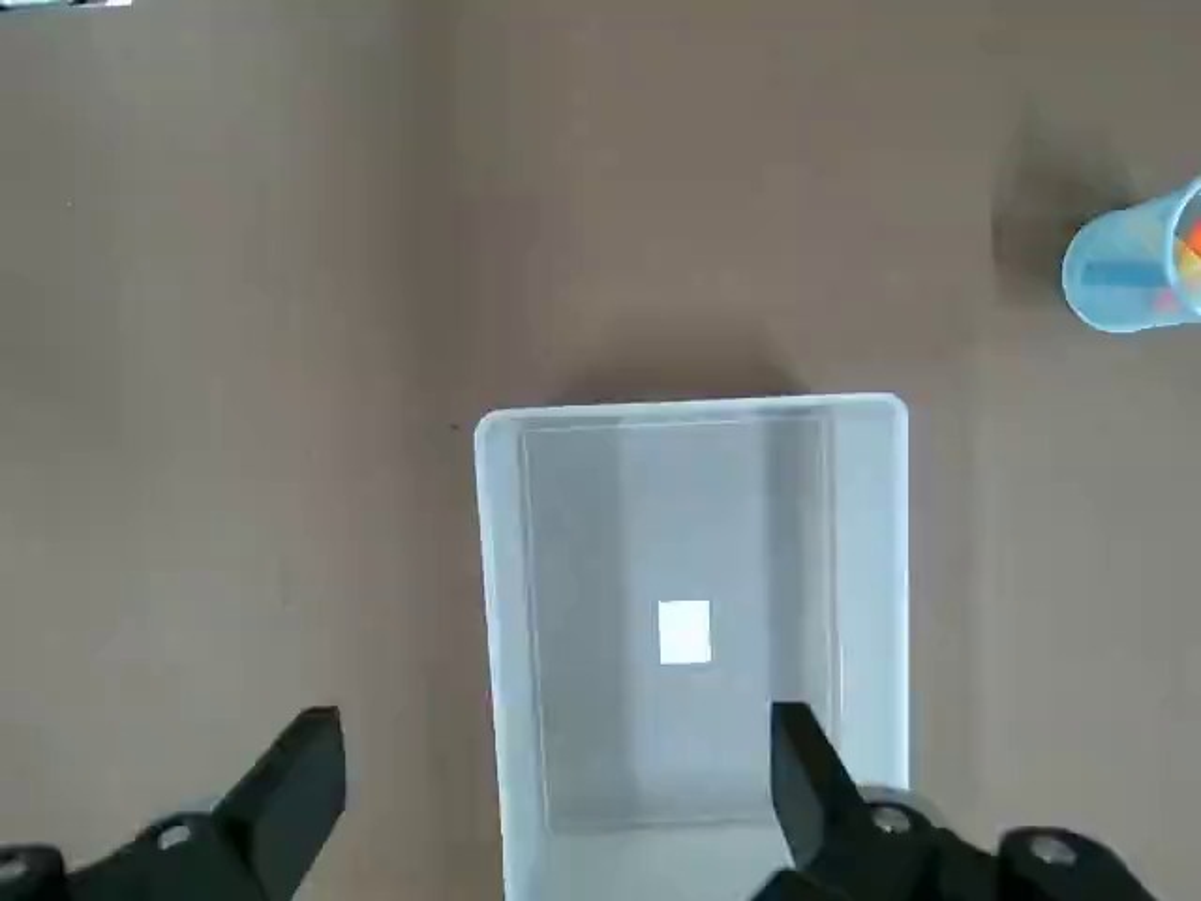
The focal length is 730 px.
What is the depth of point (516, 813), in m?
0.449
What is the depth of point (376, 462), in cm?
50.4
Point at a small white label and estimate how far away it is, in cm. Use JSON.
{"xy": [682, 618], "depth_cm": 51.0}
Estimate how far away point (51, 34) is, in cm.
48.1
